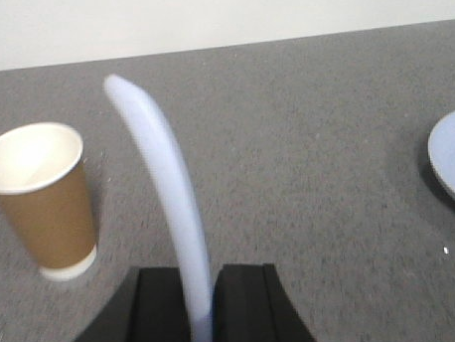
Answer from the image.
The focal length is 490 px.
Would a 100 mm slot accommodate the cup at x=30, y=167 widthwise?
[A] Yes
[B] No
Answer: A
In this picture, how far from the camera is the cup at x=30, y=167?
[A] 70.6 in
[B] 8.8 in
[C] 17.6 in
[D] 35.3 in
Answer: C
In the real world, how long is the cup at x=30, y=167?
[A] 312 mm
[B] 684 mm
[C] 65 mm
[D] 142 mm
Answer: D
